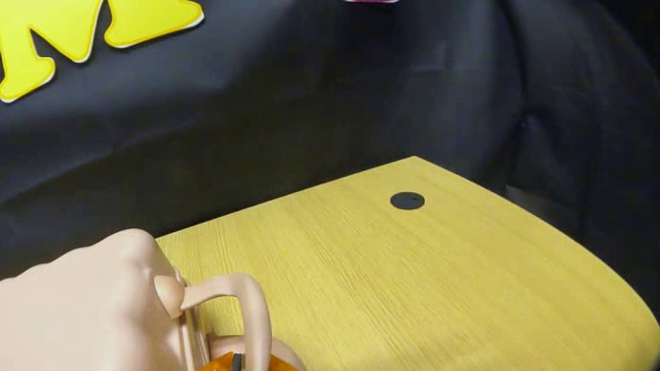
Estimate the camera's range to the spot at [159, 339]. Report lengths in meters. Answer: approximately 0.117 meters
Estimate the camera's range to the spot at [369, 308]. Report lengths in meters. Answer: approximately 0.272 meters
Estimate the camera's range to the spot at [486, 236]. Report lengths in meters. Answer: approximately 0.357 meters
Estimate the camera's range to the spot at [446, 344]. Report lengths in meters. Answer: approximately 0.221 meters
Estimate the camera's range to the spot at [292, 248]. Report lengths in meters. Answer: approximately 0.379 meters
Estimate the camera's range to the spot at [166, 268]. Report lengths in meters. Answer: approximately 0.175 meters
